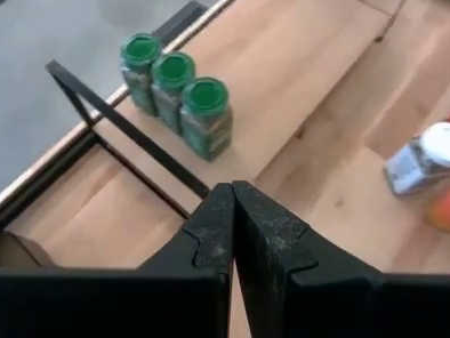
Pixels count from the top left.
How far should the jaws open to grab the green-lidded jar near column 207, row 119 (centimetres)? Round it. 5 centimetres
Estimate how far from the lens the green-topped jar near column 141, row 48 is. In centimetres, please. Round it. 38 centimetres
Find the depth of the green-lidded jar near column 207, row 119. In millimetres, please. 347 millimetres
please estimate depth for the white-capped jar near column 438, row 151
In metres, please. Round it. 0.36 metres
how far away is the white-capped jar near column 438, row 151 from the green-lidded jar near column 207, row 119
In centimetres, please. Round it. 23 centimetres
